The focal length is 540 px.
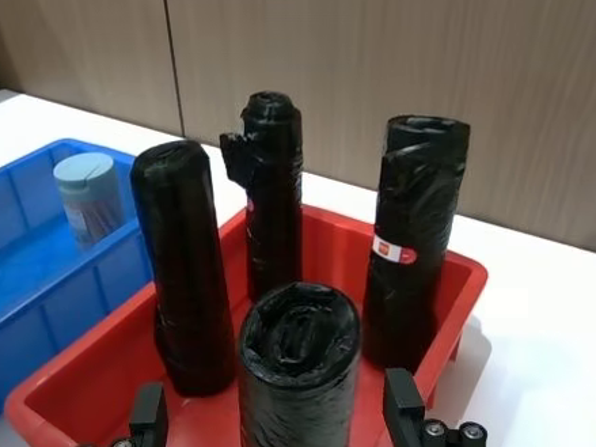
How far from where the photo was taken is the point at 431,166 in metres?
0.288

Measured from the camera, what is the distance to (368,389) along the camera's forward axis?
34.7 centimetres

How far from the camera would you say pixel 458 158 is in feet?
0.957

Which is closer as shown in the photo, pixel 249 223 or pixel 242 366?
pixel 242 366

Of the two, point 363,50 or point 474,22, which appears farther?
point 363,50

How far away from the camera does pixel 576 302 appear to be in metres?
0.422

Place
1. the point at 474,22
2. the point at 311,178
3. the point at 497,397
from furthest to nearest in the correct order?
the point at 311,178 > the point at 474,22 > the point at 497,397

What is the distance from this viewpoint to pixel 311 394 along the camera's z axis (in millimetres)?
155

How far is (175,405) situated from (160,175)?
15.8 centimetres

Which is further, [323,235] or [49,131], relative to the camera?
[49,131]

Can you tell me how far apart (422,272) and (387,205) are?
47 mm

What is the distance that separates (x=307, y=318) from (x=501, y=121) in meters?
0.349

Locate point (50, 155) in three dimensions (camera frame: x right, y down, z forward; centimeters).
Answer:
(-23.1, -6.4, 48.4)

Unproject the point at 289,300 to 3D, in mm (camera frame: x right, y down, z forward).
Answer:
(-3, 26, 183)

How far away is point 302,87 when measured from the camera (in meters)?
0.541

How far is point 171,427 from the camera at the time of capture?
321 mm

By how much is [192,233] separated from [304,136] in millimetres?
316

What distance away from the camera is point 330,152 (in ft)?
1.852

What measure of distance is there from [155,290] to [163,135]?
1.335ft

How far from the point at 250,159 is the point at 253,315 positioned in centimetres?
17.7

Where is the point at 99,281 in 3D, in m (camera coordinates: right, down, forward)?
(-0.139, 0.041, 0.367)

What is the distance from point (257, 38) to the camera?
1.772 ft

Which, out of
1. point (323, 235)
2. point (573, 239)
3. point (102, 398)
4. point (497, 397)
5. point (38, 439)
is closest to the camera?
point (38, 439)
